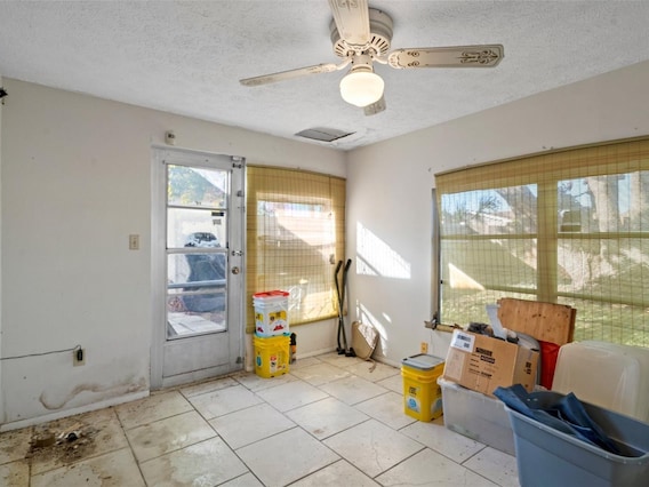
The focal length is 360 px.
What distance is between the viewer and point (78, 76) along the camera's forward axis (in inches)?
104

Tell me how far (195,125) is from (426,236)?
251 centimetres

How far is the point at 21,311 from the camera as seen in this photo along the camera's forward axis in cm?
276

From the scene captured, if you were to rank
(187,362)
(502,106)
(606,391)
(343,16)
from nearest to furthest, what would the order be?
1. (343,16)
2. (606,391)
3. (502,106)
4. (187,362)

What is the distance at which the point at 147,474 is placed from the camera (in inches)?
85.6

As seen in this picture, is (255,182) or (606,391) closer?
(606,391)

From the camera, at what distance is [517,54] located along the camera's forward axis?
2.20 m

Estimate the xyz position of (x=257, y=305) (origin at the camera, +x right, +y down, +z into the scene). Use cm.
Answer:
(-68, 64, 374)

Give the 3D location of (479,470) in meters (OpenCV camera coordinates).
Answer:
(0.94, 1.37, 2.15)

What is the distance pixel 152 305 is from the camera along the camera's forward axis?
3367 mm

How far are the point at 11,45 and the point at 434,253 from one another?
3.49 meters

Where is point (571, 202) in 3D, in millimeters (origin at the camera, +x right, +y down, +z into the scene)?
(1809, -296, 2568)

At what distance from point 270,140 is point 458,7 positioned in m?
2.57

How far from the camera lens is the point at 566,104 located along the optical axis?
261 centimetres

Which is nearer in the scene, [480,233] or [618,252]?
[618,252]

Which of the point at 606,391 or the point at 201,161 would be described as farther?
the point at 201,161

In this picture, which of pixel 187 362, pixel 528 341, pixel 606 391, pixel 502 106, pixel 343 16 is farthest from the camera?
pixel 187 362

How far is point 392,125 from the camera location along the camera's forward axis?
3.56 metres

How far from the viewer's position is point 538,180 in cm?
275

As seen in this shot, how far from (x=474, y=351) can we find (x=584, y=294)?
0.88m

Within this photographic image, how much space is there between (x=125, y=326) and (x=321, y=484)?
6.99ft

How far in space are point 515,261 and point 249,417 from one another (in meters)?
2.47

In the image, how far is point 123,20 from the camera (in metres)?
1.95
